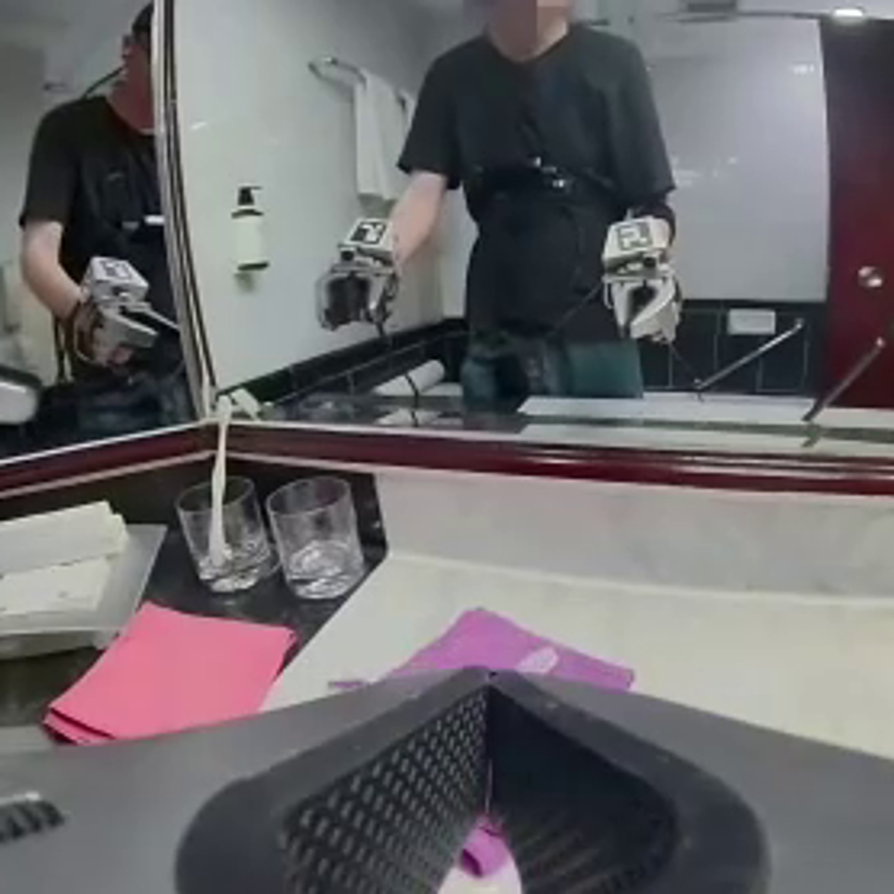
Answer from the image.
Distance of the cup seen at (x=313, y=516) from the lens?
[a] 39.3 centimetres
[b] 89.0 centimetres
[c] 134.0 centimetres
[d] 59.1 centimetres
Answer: [a] 39.3 centimetres
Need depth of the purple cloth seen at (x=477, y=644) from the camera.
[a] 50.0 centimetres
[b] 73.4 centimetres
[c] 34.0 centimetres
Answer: [c] 34.0 centimetres
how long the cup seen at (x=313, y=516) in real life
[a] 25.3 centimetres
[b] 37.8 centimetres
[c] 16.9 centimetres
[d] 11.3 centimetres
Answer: [d] 11.3 centimetres
